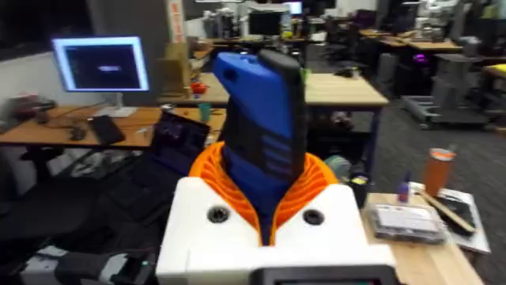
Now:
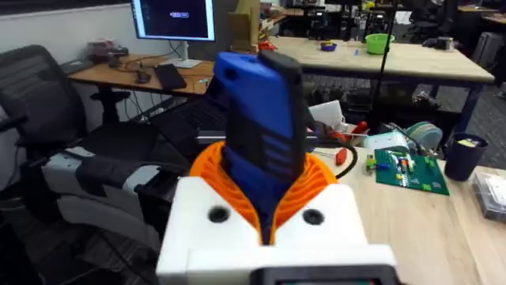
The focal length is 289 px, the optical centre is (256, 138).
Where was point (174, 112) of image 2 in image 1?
[119, 174]
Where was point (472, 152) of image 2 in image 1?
[363, 187]
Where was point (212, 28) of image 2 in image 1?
[144, 79]
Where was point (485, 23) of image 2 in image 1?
[383, 45]
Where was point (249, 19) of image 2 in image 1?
[179, 63]
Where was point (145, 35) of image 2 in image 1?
[74, 88]
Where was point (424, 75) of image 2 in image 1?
[336, 104]
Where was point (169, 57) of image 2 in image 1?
[102, 106]
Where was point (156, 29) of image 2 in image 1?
[87, 82]
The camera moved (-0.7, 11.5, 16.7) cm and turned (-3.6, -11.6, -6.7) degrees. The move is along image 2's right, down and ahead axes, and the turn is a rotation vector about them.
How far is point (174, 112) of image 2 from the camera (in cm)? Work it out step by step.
In image 1: (119, 174)
Lens distortion: small
Without the rotation = (119, 174) rotated by (3.6, 11.6, 6.7) degrees = (184, 142)
Disparity in y = 142 - 112 = 30 px
Pixels from centre = 142 - 138 = 4 px
Depth = (focal length * move down - pixels from centre * move ahead) / disparity = (289 * 11.5 - 4 * 16.7) / 30 = (3323.5 - 66.8) / 30 = 3256.7 / 30 = 108.6 cm
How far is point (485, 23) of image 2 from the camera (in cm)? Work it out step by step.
In image 1: (383, 45)
Lens distortion: small
Without the rotation = (383, 45) rotated by (3.6, 11.6, 6.7) degrees = (478, 33)
Disparity in y = 33 - 23 = 10 px
Pixels from centre = 33 - 138 = -105 px
Depth = (focal length * move down - pixels from centre * move ahead) / disparity = (289 * 11.5 - (-105) * 16.7) / 10 = (3323.5 - (-1753.5)) / 10 = 5077 / 10 = 507.7 cm
